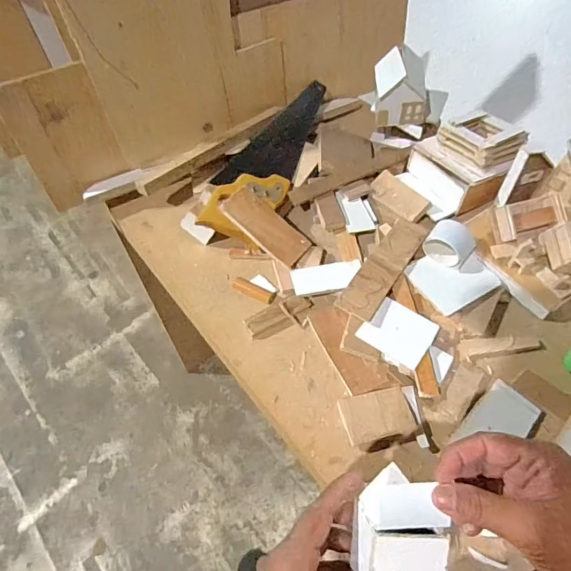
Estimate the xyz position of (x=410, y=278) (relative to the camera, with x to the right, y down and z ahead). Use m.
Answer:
(0.173, -0.009, 0.582)

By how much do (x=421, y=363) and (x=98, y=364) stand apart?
1.28 m

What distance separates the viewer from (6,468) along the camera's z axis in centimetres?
128.9

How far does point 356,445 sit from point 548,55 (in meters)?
1.00

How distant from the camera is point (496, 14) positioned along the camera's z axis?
1.01 meters

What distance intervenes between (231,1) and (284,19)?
4.42 inches

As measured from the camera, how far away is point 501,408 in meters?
0.49

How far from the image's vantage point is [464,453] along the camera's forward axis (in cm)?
27.8

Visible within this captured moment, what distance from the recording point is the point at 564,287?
0.57 m

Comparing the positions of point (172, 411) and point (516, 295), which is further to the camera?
point (172, 411)

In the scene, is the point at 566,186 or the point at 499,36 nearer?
the point at 566,186

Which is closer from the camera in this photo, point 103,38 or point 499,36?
point 103,38

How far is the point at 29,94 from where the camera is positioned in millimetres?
577

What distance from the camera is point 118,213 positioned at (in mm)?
700

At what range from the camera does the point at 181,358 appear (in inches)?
55.74

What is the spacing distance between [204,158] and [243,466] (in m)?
0.94

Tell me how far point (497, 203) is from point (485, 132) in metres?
0.13

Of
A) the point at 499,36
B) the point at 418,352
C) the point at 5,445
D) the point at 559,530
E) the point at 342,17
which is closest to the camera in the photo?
the point at 559,530

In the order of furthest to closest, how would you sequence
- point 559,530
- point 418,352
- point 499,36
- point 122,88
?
point 499,36
point 122,88
point 418,352
point 559,530

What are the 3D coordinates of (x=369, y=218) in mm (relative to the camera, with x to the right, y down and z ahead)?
(131, -105, 659)

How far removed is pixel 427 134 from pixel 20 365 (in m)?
1.49

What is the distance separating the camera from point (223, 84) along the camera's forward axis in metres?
0.72

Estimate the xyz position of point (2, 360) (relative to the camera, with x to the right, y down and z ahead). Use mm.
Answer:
(-1003, 265, 1492)
